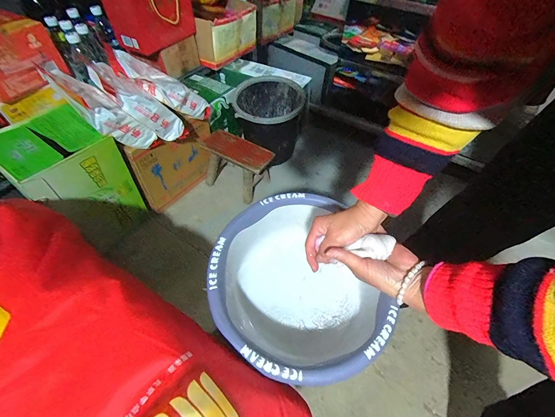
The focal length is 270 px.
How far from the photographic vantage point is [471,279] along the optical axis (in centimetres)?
27.7

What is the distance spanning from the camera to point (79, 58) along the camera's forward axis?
2.782 feet

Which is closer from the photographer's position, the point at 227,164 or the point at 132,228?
the point at 132,228

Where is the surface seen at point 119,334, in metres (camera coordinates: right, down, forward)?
(-0.213, 0.170, 0.362)

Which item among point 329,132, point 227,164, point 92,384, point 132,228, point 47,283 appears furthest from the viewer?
point 329,132

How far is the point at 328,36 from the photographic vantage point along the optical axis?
1405mm

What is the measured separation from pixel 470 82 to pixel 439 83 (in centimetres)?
2.8

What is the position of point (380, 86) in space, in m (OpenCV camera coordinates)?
(0.488, -0.574, 1.271)

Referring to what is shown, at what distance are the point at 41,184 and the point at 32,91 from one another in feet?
1.71

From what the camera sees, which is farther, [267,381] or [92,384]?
[267,381]

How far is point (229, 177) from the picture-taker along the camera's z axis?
108.4 cm

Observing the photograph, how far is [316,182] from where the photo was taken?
1.10 metres

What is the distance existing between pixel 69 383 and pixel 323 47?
155.9cm

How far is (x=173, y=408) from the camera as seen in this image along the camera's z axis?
297 millimetres

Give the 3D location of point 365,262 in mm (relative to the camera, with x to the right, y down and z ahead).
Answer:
(115, 71, 354)

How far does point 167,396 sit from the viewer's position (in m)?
0.30

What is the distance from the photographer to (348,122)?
1.25 meters

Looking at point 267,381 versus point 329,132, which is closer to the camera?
point 267,381

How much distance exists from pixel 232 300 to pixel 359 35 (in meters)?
1.17

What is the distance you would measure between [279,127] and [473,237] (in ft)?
2.71

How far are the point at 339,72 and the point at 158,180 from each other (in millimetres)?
956

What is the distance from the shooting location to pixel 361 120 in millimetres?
1235

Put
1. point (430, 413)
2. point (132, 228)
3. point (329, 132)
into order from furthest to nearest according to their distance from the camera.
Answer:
point (329, 132) > point (132, 228) > point (430, 413)
